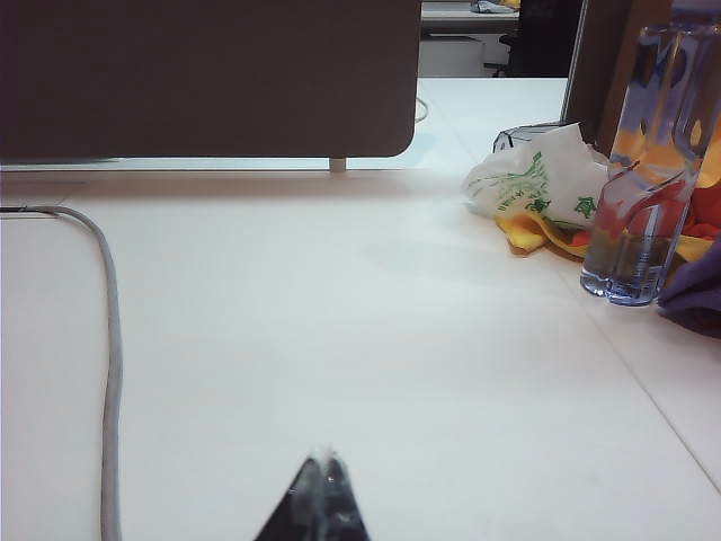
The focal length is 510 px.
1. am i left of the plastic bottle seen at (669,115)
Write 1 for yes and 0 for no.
1
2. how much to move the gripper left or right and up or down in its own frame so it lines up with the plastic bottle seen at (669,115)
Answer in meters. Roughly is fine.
You'd move 0.21m to the right and 0.04m up.
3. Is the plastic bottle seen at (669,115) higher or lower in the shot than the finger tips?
The plastic bottle seen at (669,115) is higher in the shot.
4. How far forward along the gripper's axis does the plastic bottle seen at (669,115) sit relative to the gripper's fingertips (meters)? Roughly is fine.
0.27m ahead.
